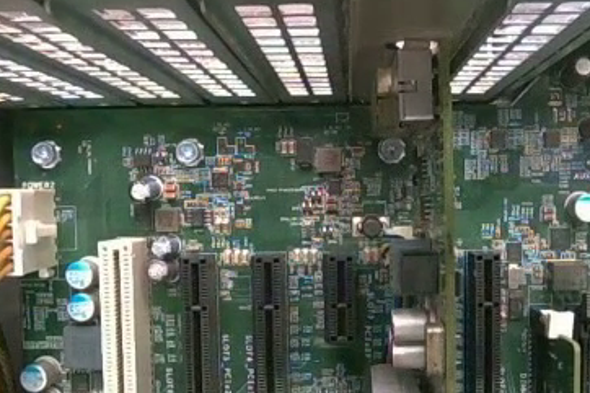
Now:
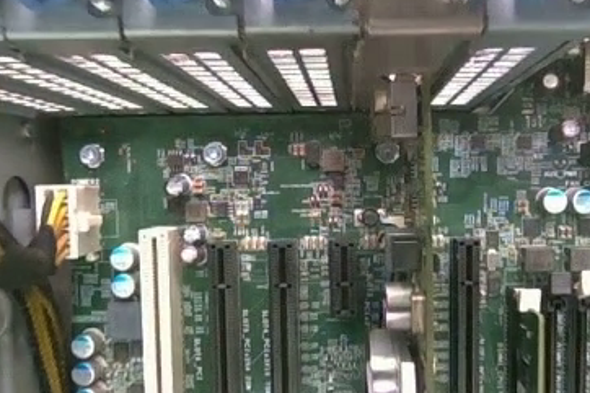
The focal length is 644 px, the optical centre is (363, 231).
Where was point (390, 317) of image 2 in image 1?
[397, 350]
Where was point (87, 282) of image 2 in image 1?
[40, 303]
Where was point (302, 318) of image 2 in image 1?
[292, 345]
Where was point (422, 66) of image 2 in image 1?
[441, 27]
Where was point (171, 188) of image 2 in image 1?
[137, 192]
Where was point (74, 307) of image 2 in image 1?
[25, 332]
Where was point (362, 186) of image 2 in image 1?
[362, 190]
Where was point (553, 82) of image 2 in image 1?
[586, 68]
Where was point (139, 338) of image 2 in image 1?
[99, 368]
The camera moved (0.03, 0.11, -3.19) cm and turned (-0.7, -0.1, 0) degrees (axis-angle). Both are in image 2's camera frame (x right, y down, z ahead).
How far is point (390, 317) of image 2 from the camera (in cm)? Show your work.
Match in image 1: (397, 350)
Lens distortion: small
With the camera's turn undone = (397, 350) rotated by (0.7, 0.1, 0) degrees = (398, 342)
Disparity in y = 342 - 317 = 25 px
Pixels from centre = 342 - 231 = 111 px
Depth = (focal length · move down - pixels from centre · move ahead) / disparity = (644 · 0.11 - 111 · (-3.19)) / 25 = (70.84 - (-354.09)) / 25 = 424.93 / 25 = 17.0 cm
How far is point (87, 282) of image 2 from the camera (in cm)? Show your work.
Match in image 1: (40, 303)
Lens distortion: small
With the camera's turn undone = (40, 303) rotated by (0.7, 0.1, 0) degrees = (42, 295)
Disparity in x = 42 - 87 = -45 px
Pixels from centre = 42 - 363 = -321 px
Depth = (focal length · move right - pixels from centre · move ahead) / disparity = (644 · 0.03 - (-321) · (-3.19)) / (-45) = (19.32 - 1023.99) / (-45) = -1004.67 / (-45) = 22.3 cm
